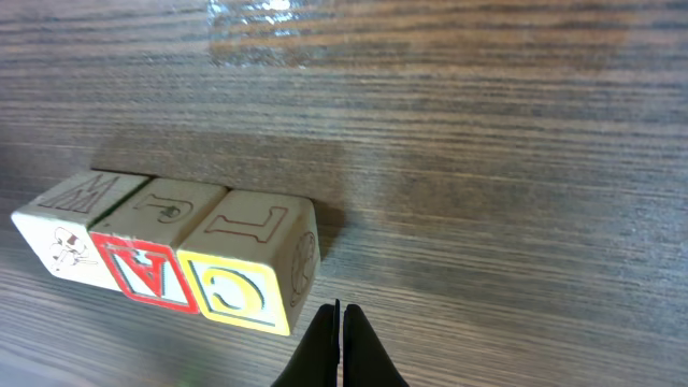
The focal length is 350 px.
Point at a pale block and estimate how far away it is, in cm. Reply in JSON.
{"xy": [249, 253], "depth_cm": 8.9}
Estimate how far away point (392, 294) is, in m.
0.12
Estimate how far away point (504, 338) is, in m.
0.12
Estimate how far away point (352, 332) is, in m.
0.07
